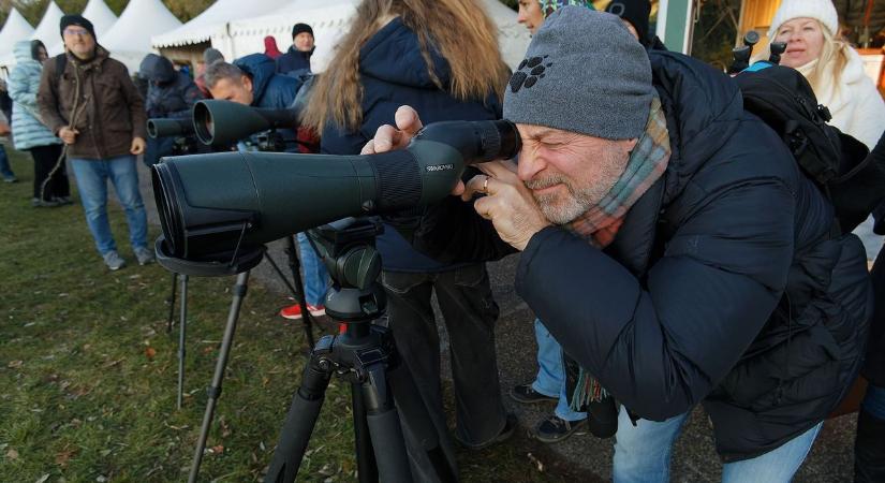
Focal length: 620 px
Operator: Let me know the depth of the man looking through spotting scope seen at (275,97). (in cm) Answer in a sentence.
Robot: I'd say 262.3cm.
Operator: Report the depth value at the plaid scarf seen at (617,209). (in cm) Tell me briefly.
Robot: About 110.5cm from the camera.
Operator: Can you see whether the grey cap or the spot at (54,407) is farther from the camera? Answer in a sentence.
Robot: The spot at (54,407) is deeper.
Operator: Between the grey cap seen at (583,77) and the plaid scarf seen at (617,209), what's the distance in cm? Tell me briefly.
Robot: About 24.2cm, straight-line.
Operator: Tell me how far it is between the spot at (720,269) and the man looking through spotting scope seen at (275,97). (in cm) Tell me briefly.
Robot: Around 212.4cm, point to point.
